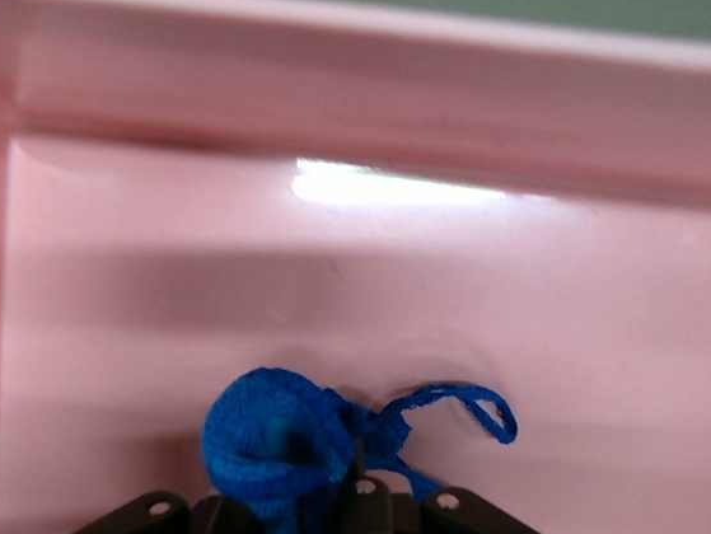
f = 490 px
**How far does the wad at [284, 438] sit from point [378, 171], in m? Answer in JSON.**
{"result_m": 0.091}

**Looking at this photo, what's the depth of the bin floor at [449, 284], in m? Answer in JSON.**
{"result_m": 0.169}

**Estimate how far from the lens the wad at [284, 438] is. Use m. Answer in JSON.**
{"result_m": 0.122}

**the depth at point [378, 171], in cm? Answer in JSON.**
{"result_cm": 16.7}

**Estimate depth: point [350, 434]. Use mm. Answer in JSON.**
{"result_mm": 164}

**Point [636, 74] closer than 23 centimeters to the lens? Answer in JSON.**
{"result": true}

